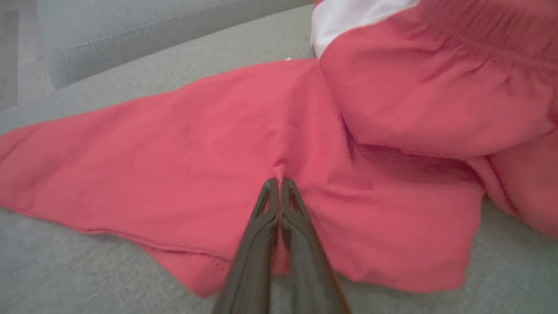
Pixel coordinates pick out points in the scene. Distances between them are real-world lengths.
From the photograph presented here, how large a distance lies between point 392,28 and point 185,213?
128 millimetres

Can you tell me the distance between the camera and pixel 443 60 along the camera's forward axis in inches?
3.47

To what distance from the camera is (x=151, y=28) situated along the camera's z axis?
34.7 centimetres

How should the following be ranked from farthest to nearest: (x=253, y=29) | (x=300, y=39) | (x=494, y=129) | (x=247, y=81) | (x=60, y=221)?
(x=253, y=29)
(x=300, y=39)
(x=247, y=81)
(x=60, y=221)
(x=494, y=129)

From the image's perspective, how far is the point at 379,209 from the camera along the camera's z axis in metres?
0.098

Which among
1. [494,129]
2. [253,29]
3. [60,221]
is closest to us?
[494,129]

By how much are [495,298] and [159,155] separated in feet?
0.600

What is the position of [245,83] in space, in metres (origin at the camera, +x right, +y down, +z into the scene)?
(-0.024, -0.058, 0.149)

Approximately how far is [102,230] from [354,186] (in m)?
0.125

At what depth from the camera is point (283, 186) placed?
0.313 ft

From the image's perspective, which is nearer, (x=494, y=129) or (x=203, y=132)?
(x=494, y=129)

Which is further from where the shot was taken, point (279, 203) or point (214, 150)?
point (214, 150)

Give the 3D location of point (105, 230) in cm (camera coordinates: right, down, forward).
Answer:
(-8.5, 3.1, 10.1)

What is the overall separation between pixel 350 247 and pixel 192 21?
0.450 meters

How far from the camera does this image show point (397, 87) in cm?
9.3

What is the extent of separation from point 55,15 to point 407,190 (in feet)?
1.912

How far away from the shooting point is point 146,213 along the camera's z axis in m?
0.103

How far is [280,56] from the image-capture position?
7.68 inches

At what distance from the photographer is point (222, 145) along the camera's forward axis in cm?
12.2

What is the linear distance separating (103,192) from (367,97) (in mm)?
141

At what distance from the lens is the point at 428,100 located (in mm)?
88

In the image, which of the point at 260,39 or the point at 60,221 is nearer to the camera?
the point at 60,221

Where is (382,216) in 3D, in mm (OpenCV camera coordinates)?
(47, 23, 96)
